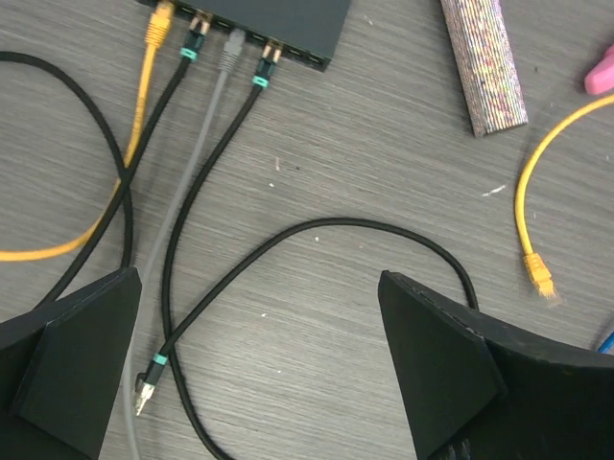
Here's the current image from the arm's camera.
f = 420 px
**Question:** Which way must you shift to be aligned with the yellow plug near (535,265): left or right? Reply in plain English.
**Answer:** To line up with the yellow plug near (535,265), the gripper must shift right.

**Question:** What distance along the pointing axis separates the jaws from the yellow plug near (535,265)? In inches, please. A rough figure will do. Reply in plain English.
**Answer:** The forward distance from the fingertips along the tool axis to the yellow plug near (535,265) is 4 inches.

